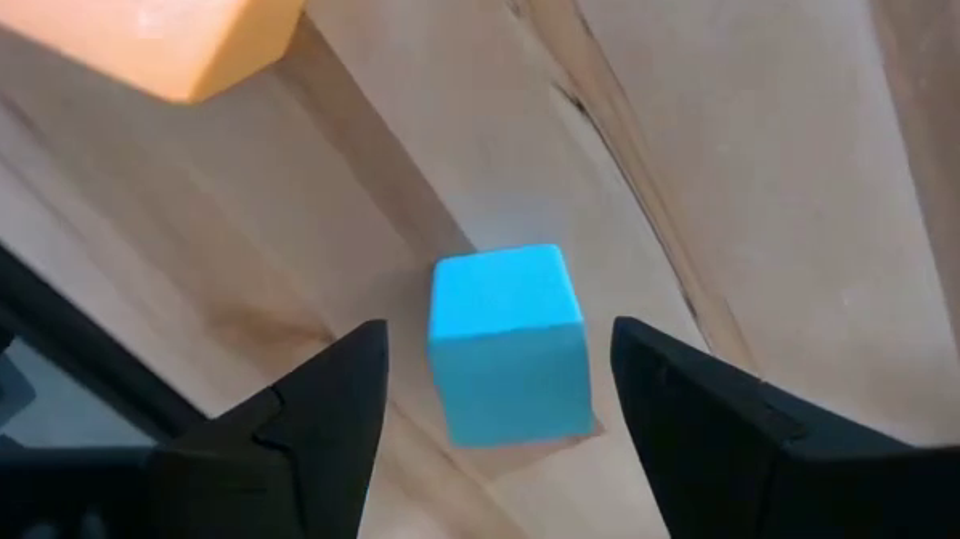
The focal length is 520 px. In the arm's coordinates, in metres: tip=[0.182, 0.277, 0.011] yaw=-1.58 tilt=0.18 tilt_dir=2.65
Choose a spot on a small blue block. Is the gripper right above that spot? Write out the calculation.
Small blue block: pixel (506, 344)
Going straight down, the gripper lands at: (508, 341)
Gap right in the image ≈ -0.001 m
Gap up in the image ≈ 0.008 m
Image right, in the arm's axes = (cos(yaw), sin(yaw)) = (cos(-1.58), sin(-1.58)) = (-0.009, -1.000)
Image up, in the arm's axes = (-sin(yaw), cos(yaw)) = (1.000, -0.009)
Move = gap right * image right + gap up * image up = -0.001 * (-0.009, -1.000) + 0.008 * (1.000, -0.009) = (0.008, 0.001) m
New position = tip + move = (0.182, 0.277) + (0.008, 0.001) = (0.190, 0.278) m
Length of the move = sqrt(0.008^2 + 0.001^2) = 0.008 m
Lined up (within 0.02 m)? 0.008 < 0.02, so yes
